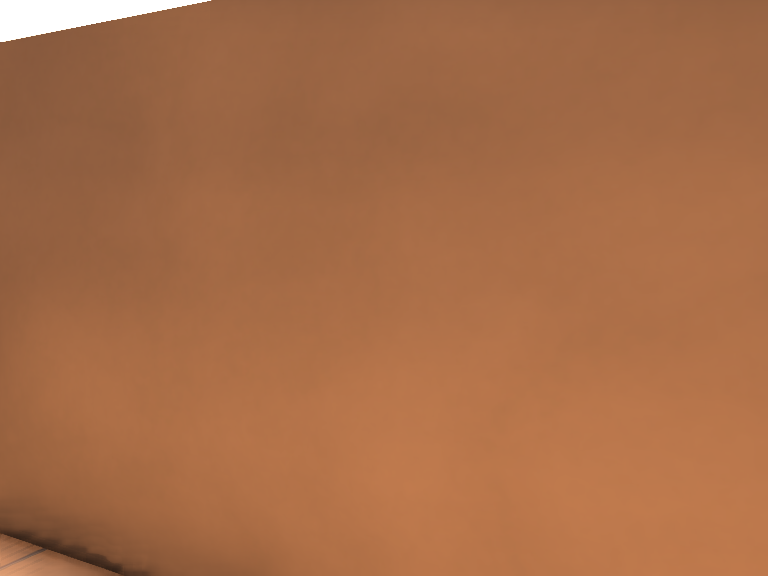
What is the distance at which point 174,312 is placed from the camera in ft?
3.30

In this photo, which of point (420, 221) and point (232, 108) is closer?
point (420, 221)

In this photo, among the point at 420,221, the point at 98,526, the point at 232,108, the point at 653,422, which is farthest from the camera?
the point at 98,526

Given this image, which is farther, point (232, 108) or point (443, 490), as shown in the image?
point (232, 108)

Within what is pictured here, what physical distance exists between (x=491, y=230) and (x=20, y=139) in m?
0.88

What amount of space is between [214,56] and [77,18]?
5.197 ft

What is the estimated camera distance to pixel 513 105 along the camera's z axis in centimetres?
75.2

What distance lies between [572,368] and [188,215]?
596mm

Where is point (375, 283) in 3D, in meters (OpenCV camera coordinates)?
(-0.011, -0.006, 0.845)

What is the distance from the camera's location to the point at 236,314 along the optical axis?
3.119 feet

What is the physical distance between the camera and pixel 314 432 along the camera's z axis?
89.9 cm

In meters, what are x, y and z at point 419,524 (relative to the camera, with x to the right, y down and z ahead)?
(0.045, 0.300, 0.833)

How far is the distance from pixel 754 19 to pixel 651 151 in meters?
0.15

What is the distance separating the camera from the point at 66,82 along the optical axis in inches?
42.92

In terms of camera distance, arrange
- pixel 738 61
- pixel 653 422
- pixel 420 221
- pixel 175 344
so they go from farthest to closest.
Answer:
1. pixel 175 344
2. pixel 420 221
3. pixel 653 422
4. pixel 738 61

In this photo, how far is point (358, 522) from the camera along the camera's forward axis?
0.87 meters

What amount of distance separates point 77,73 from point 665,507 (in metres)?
1.06

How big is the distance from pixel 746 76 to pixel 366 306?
1.609 feet

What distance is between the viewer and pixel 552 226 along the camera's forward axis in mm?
739

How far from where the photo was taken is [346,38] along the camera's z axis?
0.85 m

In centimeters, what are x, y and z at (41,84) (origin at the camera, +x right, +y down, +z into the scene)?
(-58.4, -34.7, 111.9)

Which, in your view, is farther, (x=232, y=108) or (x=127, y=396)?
(x=127, y=396)

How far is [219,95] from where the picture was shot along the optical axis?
94.5 cm
